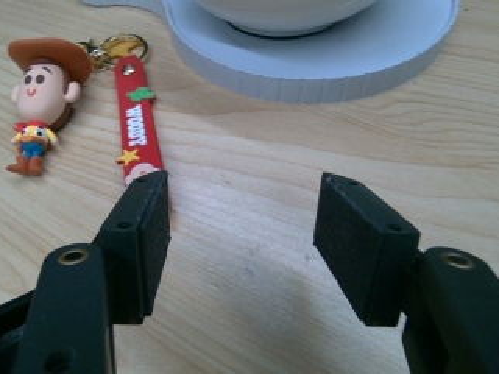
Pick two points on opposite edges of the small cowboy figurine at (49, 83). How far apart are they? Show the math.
Actual span ≈ 5.3 cm
Edges: (48, 147), (50, 38)
Span in the image = sqrt((50 - 48)^2 + (147 - 38)^2) = 109 px
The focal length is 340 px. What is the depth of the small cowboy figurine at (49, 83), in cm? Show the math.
Depth = focal length * actual span / span in the image = 340 * 5.3 / 109 = 16.5 cm
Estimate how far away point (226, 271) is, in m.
0.13
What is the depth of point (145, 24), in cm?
22.5
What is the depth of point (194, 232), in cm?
13.9
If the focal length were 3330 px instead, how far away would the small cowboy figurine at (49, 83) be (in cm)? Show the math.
Depth = focal length * actual span / span in the image = 3330 * 5.3 / 109 = 161.9 cm
